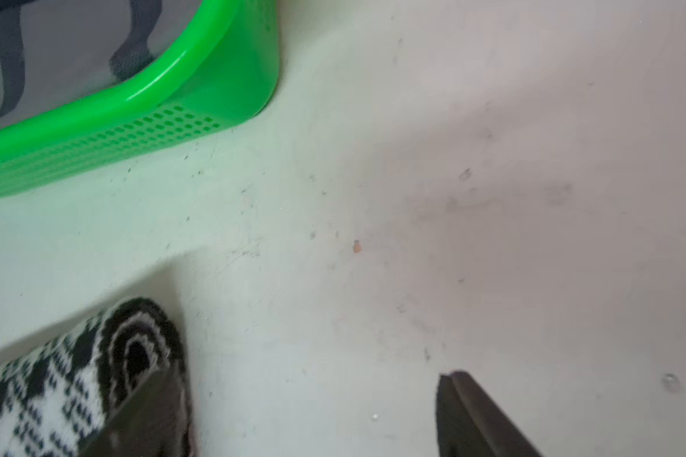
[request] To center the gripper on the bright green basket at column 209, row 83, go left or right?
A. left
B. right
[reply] A
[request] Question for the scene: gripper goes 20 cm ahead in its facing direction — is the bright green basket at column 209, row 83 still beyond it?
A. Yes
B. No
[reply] B
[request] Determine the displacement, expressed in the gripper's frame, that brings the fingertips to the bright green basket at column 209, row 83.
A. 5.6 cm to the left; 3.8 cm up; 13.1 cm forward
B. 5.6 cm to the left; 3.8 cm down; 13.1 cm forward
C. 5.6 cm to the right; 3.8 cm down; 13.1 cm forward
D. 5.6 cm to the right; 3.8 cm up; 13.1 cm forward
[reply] A
